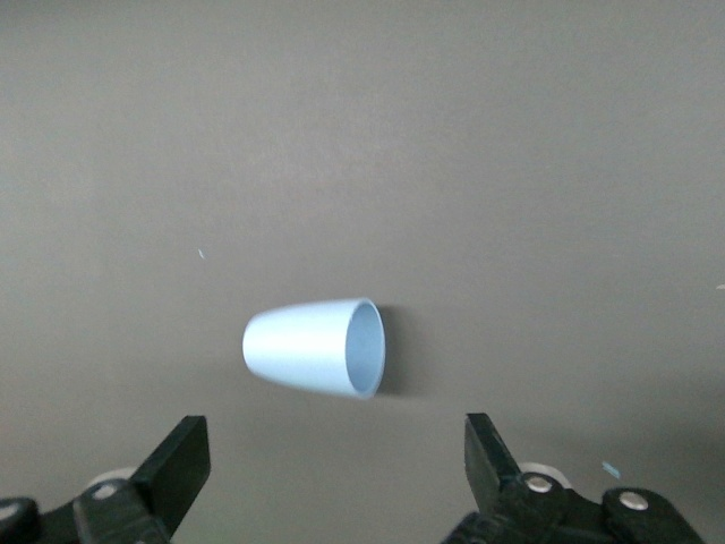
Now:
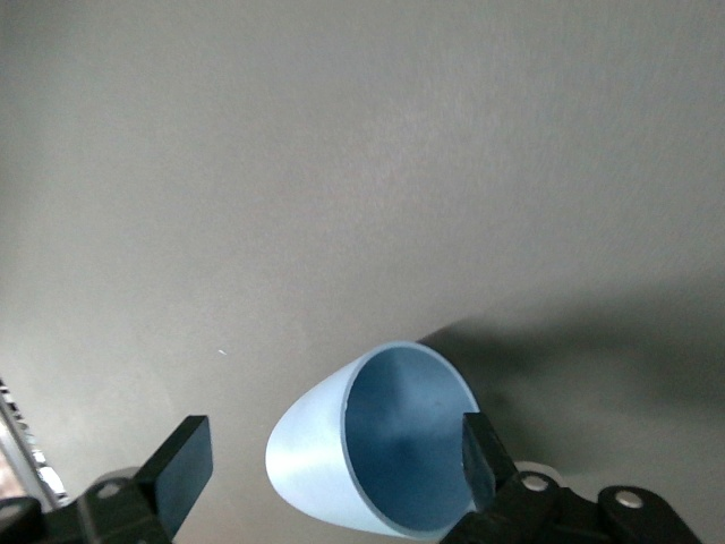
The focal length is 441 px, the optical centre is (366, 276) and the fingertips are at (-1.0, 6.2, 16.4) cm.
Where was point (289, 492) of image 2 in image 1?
[266, 368]
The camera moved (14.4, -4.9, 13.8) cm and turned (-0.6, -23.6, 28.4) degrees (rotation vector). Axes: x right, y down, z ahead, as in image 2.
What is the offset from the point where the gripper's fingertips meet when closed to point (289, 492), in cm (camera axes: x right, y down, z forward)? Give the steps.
Match in image 1: (266, 368)
Lens distortion: small
With the camera's turn undone = (266, 368) rotated by (0.6, 23.6, -28.4) degrees = (499, 356)
Shift in x = 499 − 289 = 210 px
Pixels from centre = 499 − 366 = 133 px
Depth = (focal length × move right − pixels from centre × move ahead) ÷ shift = (441 × 14.4 − 133 × 13.8) ÷ 210 = (6350.4 − 1835.4) ÷ 210 = 4515 ÷ 210 = 21.5 cm
Right of the camera = (x − centre x) × depth ÷ focal length = (289 − 366) × 21.5 ÷ 441 = -3.8 cm
Down from the camera = (y − centre y) × depth ÷ focal length = (492 − 276) × 21.5 ÷ 441 = 10.5 cm
From the fingertips = (right, down, depth) − fingertips = (-3.8, 10.5, 21.5) − (-1.0, 6.2, 16.4) = (-2.8, 4.3, 5.1) cm
Is that point where the fingertips would close? no
